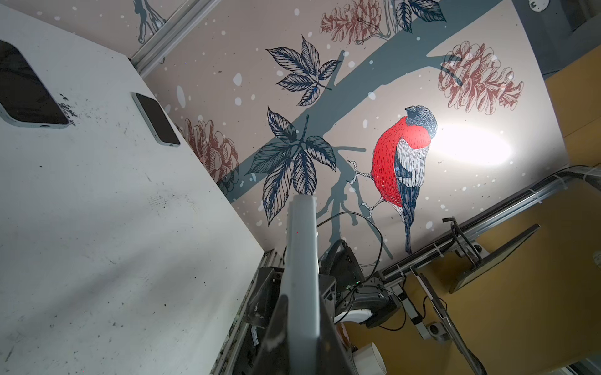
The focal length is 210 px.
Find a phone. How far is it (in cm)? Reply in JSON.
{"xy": [157, 121], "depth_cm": 56.9}
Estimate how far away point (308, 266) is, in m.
0.077
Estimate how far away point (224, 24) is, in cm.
64.3
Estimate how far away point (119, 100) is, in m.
0.508
